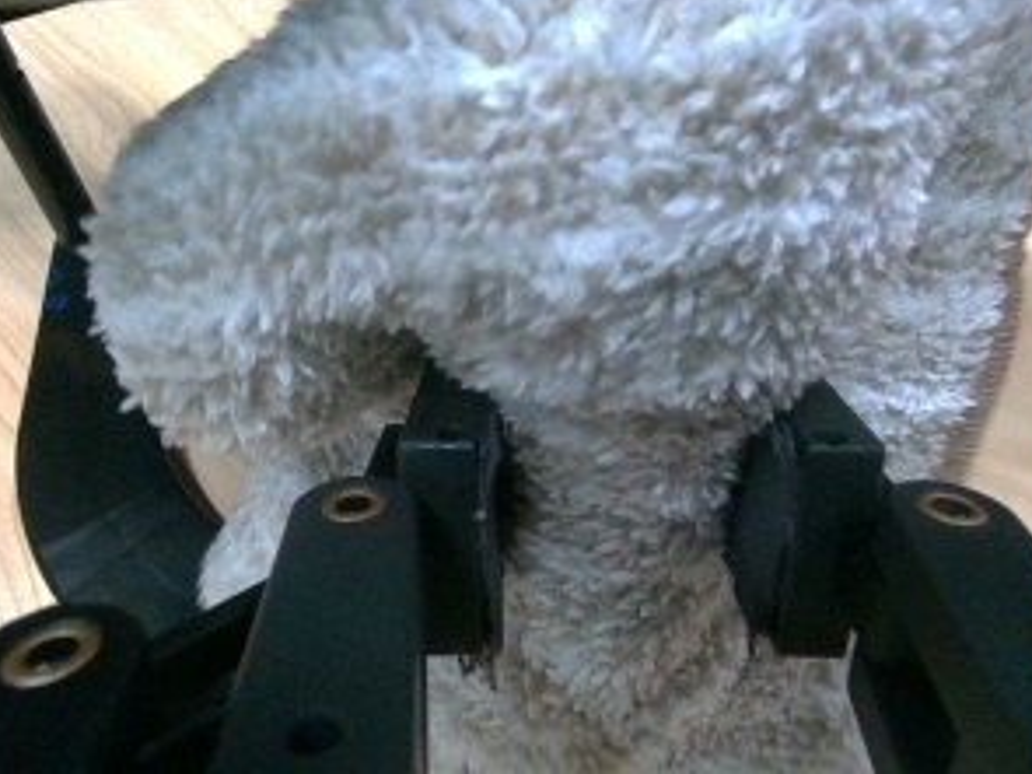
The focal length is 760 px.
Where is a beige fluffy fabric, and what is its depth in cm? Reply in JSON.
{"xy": [578, 197], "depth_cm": 7.8}
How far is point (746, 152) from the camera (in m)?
0.08
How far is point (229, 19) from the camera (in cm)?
46.0
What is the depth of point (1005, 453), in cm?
22.2
